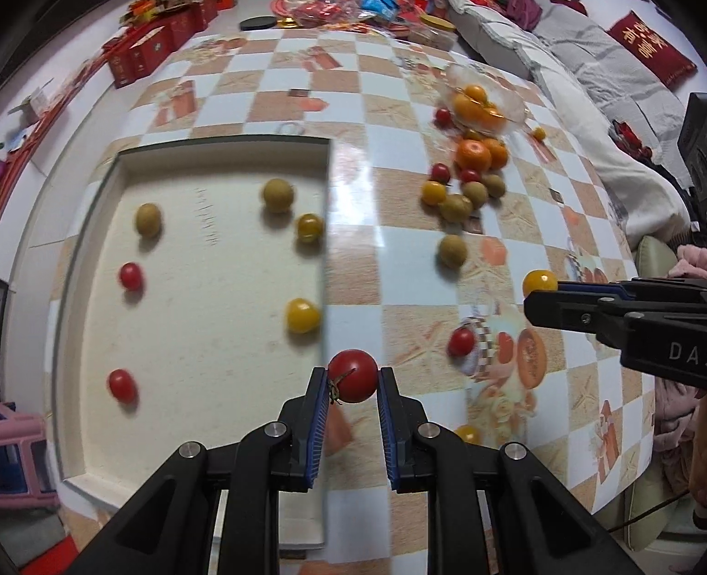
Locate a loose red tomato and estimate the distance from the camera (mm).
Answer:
(461,341), 191 mm

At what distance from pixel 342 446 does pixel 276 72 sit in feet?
1.398

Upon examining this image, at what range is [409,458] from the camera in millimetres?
69

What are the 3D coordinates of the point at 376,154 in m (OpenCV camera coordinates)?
(0.022, -0.130, 0.255)

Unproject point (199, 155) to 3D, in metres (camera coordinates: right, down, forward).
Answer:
(-0.136, -0.119, 0.205)

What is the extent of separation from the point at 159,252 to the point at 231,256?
0.211ft

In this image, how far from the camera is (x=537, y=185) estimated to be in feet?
0.950

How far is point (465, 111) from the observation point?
0.269 m

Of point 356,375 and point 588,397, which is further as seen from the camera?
point 588,397

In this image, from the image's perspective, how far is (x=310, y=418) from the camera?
0.084 meters

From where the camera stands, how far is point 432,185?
22.9 centimetres

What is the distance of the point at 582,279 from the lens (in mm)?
253

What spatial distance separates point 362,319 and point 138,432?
0.190m

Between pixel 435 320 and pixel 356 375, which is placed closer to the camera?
pixel 356 375

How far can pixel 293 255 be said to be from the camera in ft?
0.669

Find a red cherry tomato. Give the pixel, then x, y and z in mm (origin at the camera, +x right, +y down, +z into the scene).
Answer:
(353, 375), at (0, 35, 110)

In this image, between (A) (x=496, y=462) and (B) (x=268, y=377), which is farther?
(B) (x=268, y=377)

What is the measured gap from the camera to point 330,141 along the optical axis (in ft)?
0.681

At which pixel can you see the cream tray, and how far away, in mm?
[204,338], 173 mm

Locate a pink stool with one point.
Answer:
[11, 453]

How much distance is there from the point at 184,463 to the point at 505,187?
319 mm
